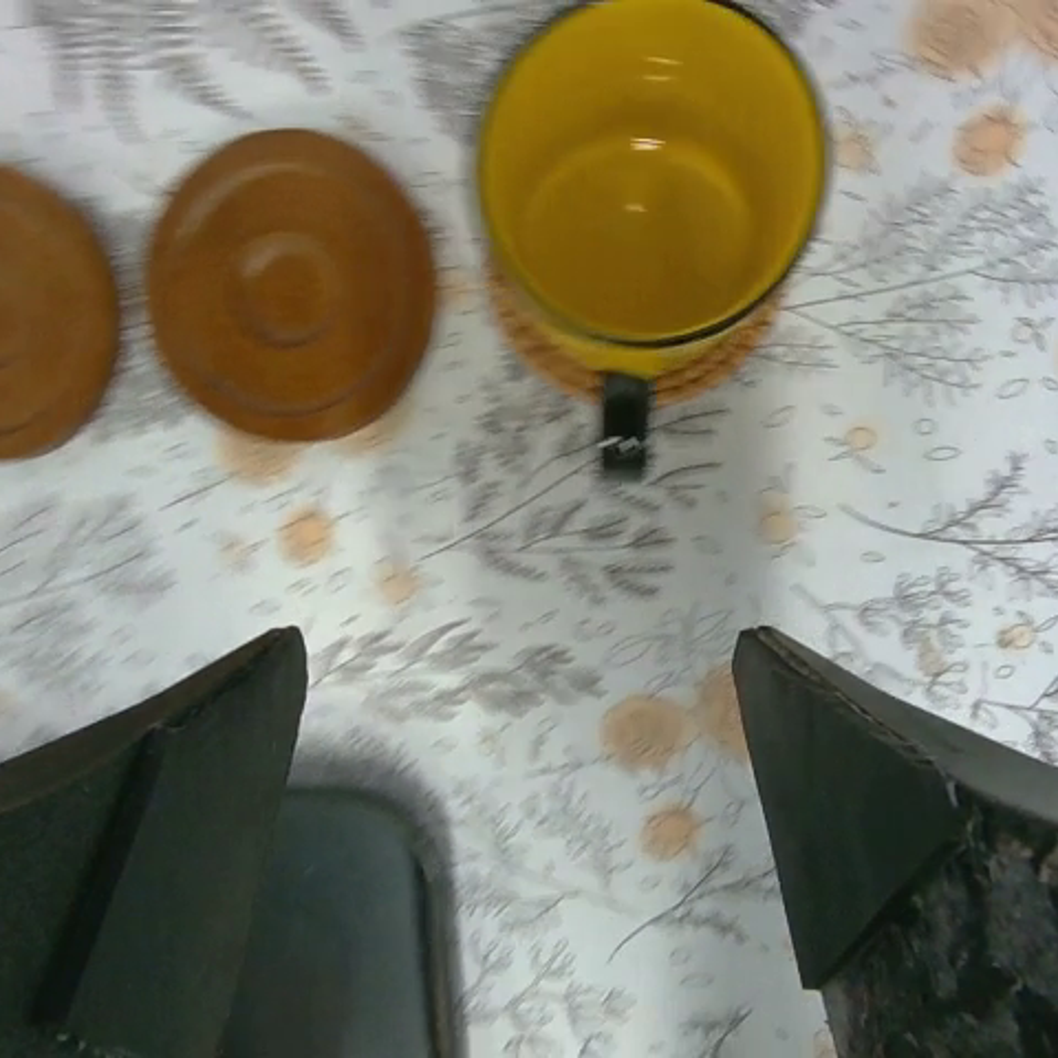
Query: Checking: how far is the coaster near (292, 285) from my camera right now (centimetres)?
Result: 30.7 centimetres
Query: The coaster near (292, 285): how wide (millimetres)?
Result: 104 millimetres
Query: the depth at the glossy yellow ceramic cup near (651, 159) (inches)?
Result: 11.4 inches
